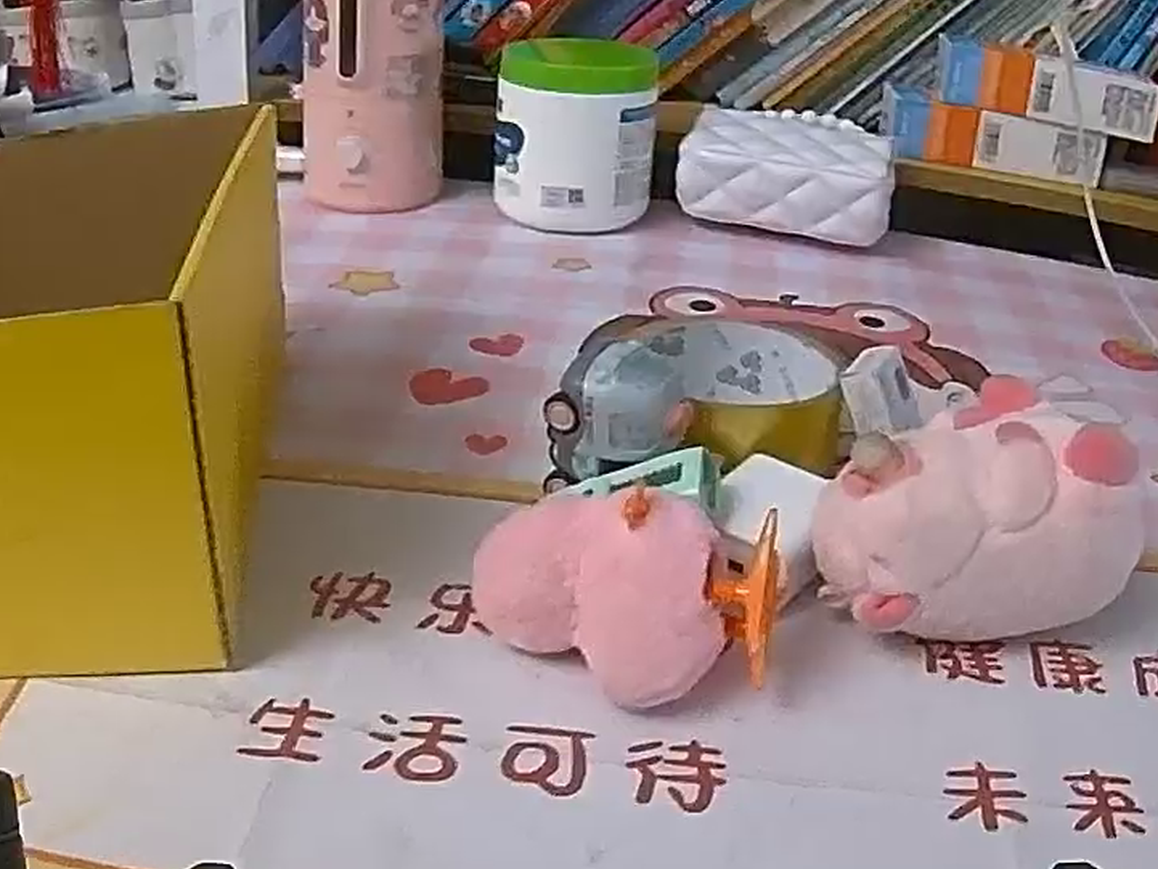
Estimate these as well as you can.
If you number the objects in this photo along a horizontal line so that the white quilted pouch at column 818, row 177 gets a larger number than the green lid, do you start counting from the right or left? left
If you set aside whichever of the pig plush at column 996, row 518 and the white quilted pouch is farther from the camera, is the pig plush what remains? yes
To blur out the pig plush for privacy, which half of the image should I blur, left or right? right
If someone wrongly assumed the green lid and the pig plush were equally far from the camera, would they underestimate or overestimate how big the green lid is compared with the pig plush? underestimate
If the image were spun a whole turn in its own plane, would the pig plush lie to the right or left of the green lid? right
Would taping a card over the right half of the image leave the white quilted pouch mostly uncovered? no
